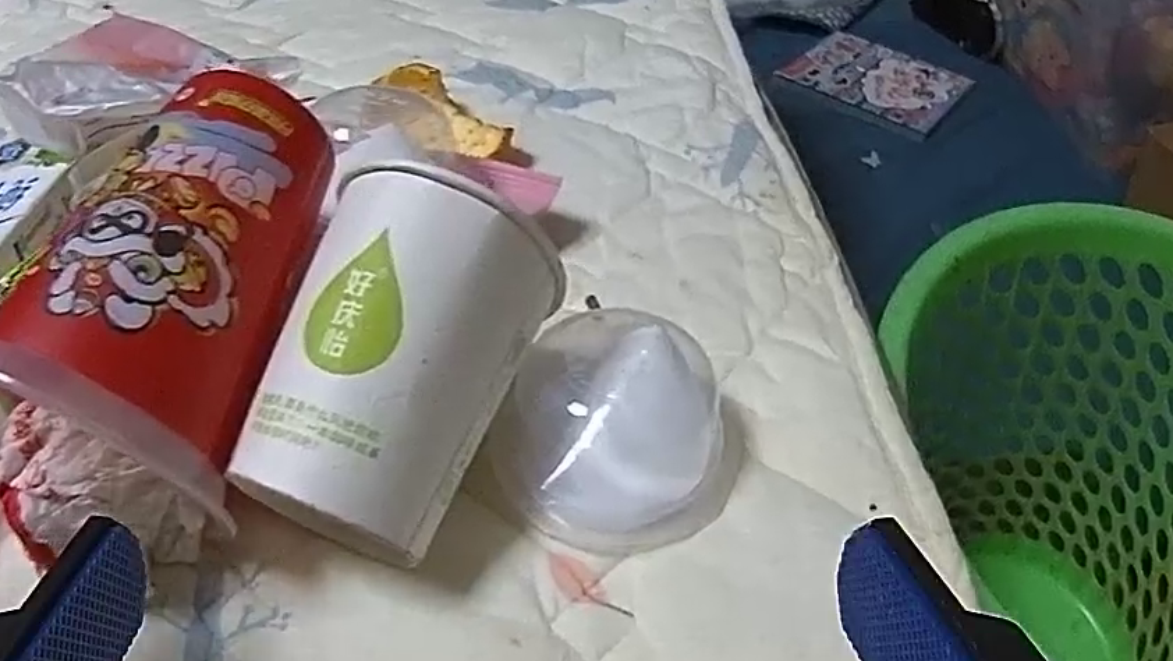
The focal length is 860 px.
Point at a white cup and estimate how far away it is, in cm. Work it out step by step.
Pixel: (426, 293)
Edges: (294, 305), (496, 406)
Size in pixels = sqrt((496 - 294)^2 + (406 - 305)^2) = 226 px
True size ≈ 5.4 cm
Depth = focal length * true size / size in pixels = 860 * 5.4 / 226 = 20.5 cm
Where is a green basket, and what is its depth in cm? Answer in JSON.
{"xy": [1169, 469], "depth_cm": 35.0}
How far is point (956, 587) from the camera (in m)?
0.186
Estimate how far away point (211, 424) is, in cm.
19.1
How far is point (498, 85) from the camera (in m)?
0.396
